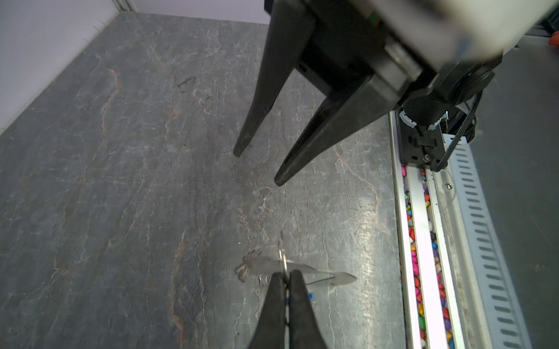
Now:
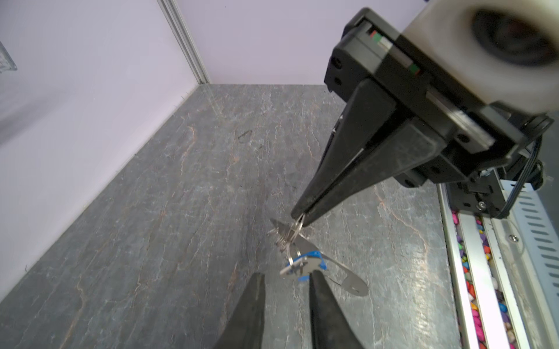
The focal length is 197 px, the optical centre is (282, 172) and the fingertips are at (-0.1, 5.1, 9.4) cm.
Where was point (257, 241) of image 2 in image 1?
[207, 207]
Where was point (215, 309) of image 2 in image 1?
[160, 283]
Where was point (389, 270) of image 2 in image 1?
[343, 223]
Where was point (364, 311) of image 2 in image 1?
[319, 264]
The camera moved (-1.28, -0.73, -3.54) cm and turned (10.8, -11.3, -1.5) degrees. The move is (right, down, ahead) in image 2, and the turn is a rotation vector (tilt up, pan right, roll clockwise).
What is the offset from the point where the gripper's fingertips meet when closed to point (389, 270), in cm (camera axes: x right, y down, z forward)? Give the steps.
Same point in image 1: (343, 223)
Lens distortion: small
With the camera's turn undone = (343, 223) rotated by (-10.8, 11.3, 1.5) degrees = (394, 275)
Disparity in x = 394 - 389 = 5 px, too small to triangulate
Depth: about 27.8 cm
Right of the camera: about 15.0 cm
Down from the camera: about 13.0 cm
Offset = (right, down, depth) - fingertips = (15.0, 13.0, 27.8) - (-0.1, 5.1, 9.4) = (15.1, 7.9, 18.4) cm
If I closed now, would that point be between the fingertips? no
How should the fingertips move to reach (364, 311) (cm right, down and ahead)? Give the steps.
Same point in image 1: (319, 264)
Lens distortion: small, but non-square pixels can throw off triangulation
Depth: about 25.6 cm
Right of the camera: about 10.6 cm
Down from the camera: about 16.9 cm
Offset = (right, down, depth) - fingertips = (10.6, 16.9, 25.6) - (-0.1, 5.1, 9.4) = (10.7, 11.8, 16.2) cm
If I closed now, would that point be between the fingertips? no
